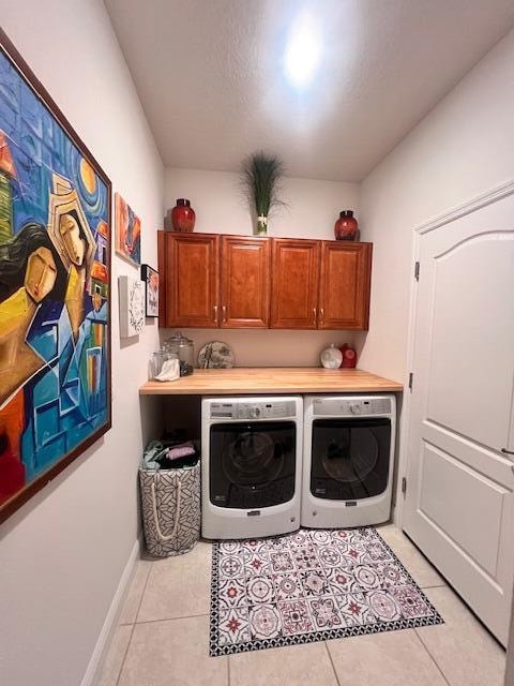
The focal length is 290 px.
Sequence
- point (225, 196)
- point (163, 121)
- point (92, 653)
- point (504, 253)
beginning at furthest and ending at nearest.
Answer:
point (225, 196) > point (163, 121) > point (504, 253) > point (92, 653)

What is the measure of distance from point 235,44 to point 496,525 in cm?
253

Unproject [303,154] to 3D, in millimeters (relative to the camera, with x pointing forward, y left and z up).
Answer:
(2225, -363, 1465)

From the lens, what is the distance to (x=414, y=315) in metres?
1.88

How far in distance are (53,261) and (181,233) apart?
1.61m

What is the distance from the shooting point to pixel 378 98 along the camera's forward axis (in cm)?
164

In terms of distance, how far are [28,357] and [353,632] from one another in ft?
5.73

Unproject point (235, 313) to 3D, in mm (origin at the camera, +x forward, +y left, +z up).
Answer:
(2373, 183, 245)

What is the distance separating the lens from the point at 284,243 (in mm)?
2375

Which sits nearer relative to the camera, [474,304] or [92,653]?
[92,653]

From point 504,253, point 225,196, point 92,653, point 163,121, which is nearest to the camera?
point 92,653

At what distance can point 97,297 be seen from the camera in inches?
42.3

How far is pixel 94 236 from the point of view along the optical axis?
1.04m

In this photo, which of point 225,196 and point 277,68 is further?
point 225,196

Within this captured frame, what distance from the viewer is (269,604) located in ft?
4.73

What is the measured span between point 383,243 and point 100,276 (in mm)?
2056

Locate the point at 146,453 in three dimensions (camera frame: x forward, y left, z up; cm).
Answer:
(184, 71, -71)

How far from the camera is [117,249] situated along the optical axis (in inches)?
51.8

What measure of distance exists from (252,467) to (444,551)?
45.9 inches

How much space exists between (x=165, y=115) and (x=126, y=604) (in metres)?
2.77

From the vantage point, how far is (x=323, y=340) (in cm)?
279

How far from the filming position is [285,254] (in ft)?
7.83

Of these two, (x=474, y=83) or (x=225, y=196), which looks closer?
(x=474, y=83)
